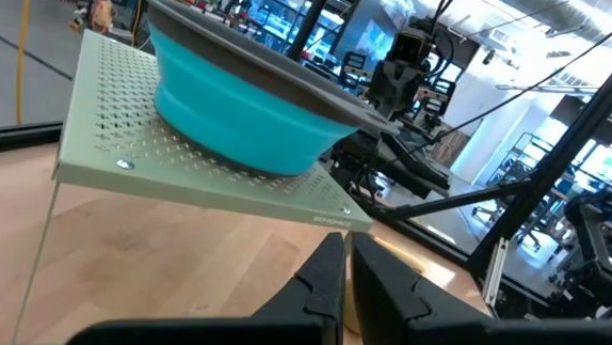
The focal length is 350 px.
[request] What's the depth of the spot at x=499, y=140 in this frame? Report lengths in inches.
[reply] 184.3in
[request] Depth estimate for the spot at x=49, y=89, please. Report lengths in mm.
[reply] 2598mm
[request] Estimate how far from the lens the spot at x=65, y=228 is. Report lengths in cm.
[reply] 33.6cm
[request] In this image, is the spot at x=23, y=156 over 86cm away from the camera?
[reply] no
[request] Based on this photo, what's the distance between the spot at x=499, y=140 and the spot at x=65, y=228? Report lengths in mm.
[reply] 5242mm
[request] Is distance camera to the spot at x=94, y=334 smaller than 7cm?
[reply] yes
